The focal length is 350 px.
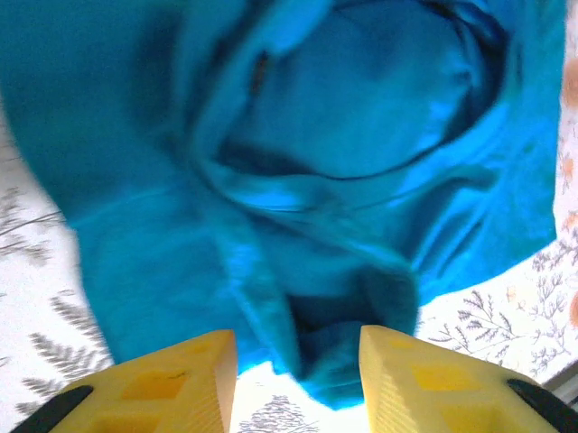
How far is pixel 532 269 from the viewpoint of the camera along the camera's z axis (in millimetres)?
289

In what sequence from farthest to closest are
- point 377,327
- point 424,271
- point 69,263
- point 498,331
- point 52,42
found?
1. point 498,331
2. point 424,271
3. point 69,263
4. point 52,42
5. point 377,327

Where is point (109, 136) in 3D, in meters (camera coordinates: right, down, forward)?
(-0.075, -0.033, 0.144)

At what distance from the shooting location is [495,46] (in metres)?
0.180

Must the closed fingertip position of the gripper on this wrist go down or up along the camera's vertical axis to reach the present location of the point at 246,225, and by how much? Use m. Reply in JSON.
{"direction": "up", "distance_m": 0.031}

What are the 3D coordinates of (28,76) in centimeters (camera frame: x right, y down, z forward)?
(-9.9, -5.3, 13.1)

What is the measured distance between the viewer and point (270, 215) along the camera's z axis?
0.143m

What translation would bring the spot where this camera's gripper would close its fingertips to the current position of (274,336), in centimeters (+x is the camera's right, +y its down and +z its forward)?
(-0.9, 1.2, 4.4)

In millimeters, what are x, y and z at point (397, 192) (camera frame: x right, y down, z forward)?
(56, -13, 186)

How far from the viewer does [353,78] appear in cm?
16.4

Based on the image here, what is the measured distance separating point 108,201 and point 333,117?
0.107 meters

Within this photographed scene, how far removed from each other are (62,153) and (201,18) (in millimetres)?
76

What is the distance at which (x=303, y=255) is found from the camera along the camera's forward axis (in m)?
0.152

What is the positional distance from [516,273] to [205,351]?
0.286 m

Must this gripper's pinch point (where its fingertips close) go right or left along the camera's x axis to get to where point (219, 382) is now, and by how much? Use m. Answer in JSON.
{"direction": "left", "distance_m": 0.018}

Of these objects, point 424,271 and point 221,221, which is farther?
point 424,271

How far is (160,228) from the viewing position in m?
0.163

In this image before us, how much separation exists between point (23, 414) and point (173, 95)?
0.157 meters

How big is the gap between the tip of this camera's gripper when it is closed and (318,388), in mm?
48

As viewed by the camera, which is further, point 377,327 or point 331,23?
point 331,23

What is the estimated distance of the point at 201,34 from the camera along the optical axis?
0.431ft

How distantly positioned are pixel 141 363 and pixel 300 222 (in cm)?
8.3

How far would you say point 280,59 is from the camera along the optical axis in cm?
15.3

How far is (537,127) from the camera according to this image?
8.76 inches

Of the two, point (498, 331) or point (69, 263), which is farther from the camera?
point (498, 331)

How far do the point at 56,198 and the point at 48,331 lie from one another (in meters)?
0.063

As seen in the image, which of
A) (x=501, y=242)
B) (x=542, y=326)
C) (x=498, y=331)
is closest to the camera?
(x=501, y=242)
